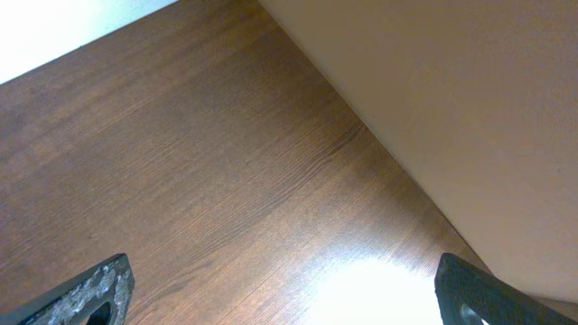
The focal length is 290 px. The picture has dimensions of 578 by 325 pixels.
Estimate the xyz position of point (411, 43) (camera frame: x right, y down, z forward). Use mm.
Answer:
(166, -157, 387)

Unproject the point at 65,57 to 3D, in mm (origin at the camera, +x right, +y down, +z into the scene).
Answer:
(-368, -174, 483)

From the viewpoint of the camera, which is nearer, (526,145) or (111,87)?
(526,145)

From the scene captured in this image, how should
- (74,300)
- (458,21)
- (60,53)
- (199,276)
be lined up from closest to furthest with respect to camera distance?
(74,300), (458,21), (199,276), (60,53)

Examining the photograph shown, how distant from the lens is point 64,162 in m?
0.441

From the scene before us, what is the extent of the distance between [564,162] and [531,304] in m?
0.370

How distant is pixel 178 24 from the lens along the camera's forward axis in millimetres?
543

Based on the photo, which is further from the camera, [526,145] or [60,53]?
[60,53]

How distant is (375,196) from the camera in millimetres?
533

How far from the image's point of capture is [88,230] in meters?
0.424

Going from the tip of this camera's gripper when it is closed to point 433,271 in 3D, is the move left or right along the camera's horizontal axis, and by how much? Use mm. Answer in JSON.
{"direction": "right", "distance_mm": 45}

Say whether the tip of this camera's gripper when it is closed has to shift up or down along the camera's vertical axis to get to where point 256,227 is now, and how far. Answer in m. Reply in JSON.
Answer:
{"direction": "down", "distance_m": 0.073}

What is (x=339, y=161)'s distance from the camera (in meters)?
0.538

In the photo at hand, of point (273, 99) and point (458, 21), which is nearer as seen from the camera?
point (458, 21)

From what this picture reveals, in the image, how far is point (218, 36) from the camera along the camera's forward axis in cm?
55.4

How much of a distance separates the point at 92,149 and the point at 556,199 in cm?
64.6

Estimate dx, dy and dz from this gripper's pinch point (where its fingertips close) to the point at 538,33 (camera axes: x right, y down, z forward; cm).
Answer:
(24.0, -15.6, 18.1)

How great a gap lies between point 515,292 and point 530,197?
41.6 cm

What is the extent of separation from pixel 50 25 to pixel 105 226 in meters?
0.305

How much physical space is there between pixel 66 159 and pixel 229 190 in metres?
0.251

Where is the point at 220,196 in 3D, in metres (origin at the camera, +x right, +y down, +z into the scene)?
(-0.107, 0.057, 0.477)

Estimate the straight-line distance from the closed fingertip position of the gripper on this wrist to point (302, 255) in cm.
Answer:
40.2

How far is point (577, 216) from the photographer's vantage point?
1.145 ft

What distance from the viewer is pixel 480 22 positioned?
12.13 inches

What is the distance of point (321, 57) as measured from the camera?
21.66 inches

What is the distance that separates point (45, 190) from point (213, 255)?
0.863 ft

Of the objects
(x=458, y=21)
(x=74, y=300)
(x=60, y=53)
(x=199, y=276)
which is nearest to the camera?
(x=74, y=300)
